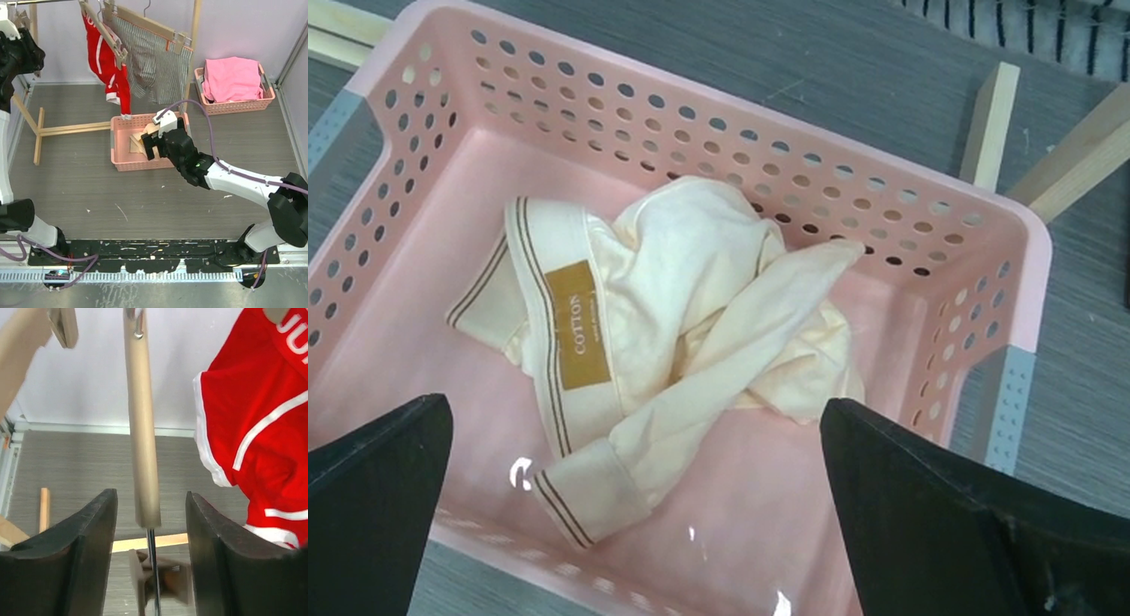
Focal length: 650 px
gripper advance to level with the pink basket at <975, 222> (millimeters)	135
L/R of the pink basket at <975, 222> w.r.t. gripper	right
